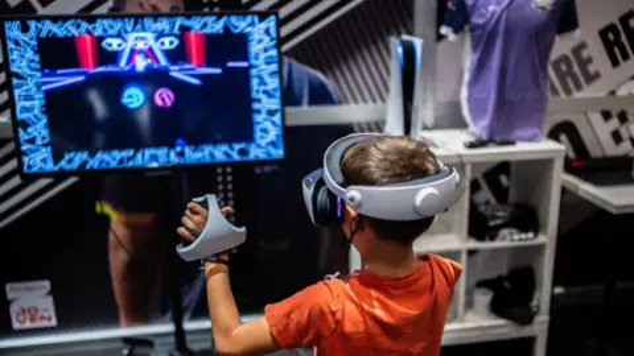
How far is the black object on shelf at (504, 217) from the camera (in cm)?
275.6
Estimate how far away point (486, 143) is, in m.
2.60
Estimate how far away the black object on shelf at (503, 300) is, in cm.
285.5
